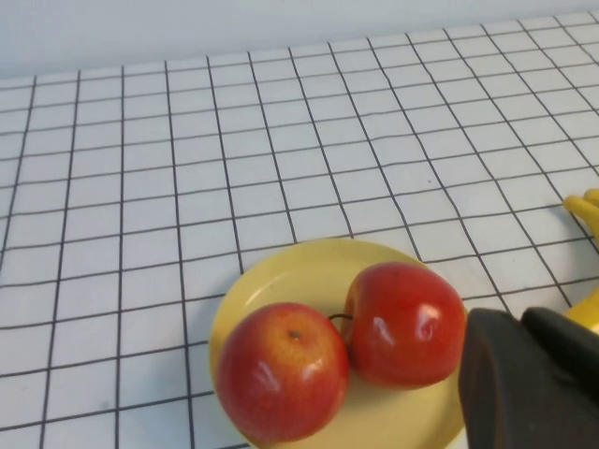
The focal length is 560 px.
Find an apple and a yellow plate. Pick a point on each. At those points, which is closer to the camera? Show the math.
Apple: at (282, 381), depth: about 31.1 cm
Yellow plate: at (313, 273), depth: about 44.8 cm
Depths: 31.1 < 44.8
Closer: apple
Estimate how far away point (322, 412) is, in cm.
32.3
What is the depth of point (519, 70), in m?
0.628
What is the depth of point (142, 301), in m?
0.441
